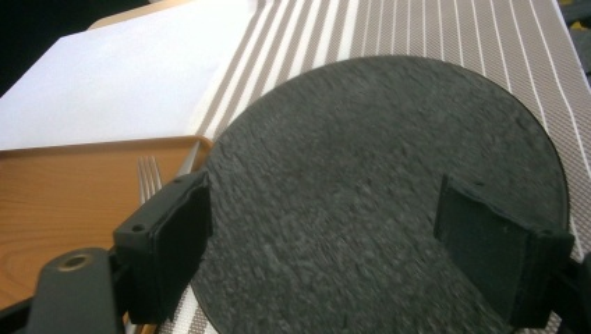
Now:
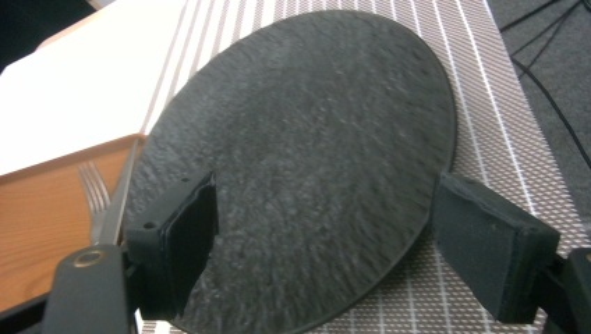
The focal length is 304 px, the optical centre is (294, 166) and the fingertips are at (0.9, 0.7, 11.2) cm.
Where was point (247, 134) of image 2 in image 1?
[320, 162]
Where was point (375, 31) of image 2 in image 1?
[472, 88]
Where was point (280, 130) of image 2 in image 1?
[358, 165]
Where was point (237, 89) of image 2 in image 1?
[313, 114]
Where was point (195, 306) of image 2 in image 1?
out of view
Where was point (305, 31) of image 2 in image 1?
[395, 72]
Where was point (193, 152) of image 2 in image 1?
[260, 168]
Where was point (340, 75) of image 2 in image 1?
[429, 124]
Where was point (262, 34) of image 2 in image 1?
[347, 65]
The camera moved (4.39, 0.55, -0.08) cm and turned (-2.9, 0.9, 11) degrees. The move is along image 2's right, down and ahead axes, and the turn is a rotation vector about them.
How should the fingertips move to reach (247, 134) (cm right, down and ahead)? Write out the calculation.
Match in image 1: (320, 162)
Lens distortion: small
With the camera's turn undone = (320, 162) rotated by (2.9, -0.9, -11) degrees = (313, 142)
Shift in x = 313 − 247 = 66 px
Pixels from centre = 313 − 294 = 19 px
Depth = (focal length × move right − pixels from centre × move ahead) ÷ shift = (304 × 4.39 − 19 × (-0.08)) ÷ 66 = (1334.56 − (-1.52)) ÷ 66 = 1336.08 ÷ 66 = 20.2 cm
Right of the camera = (x − centre x) × depth ÷ focal length = (247 − 294) × 20.2 ÷ 304 = -3.1 cm
Down from the camera = (y − centre y) × depth ÷ focal length = (134 − 166) × 20.2 ÷ 304 = -2.1 cm
From the fingertips = (right, down, depth) − fingertips = (-3.1, -2.1, 20.2) − (0.9, 0.7, 11.2) = (-4.0, -2.8, 9.0) cm
Between the fingers? no
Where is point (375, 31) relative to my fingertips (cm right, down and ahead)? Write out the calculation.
Match in image 1: (472, 88)
Lens distortion: small
With the camera's turn undone = (472, 88) rotated by (2.9, -0.9, -11) degrees = (449, 40)
Shift in x = 449 − 375 = 74 px
Pixels from centre = 449 − 294 = 155 px
Depth = (focal length × move right − pixels from centre × move ahead) ÷ shift = (304 × 4.39 − 155 × (-0.08)) ÷ 74 = (1334.56 − (-12.4)) ÷ 74 = 1346.96 ÷ 74 = 18.2 cm
Right of the camera = (x − centre x) × depth ÷ focal length = (375 − 294) × 18.2 ÷ 304 = 4.8 cm
Down from the camera = (y − centre y) × depth ÷ focal length = (31 − 166) × 18.2 ÷ 304 = -8.1 cm
From the fingertips = (right, down, depth) − fingertips = (4.8, -8.1, 18.2) − (0.9, 0.7, 11.2) = (3.9, -8.8, 7.0) cm
Between the fingers? no
